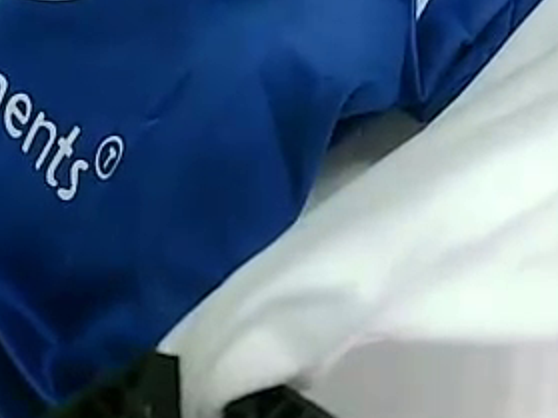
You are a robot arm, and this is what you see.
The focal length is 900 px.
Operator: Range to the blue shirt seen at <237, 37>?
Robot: Roughly 8.4 inches
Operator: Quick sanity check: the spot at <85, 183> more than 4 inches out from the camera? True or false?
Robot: True
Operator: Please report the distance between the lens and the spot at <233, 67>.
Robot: Roughly 8.4 inches
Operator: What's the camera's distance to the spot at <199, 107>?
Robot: Roughly 8.7 inches
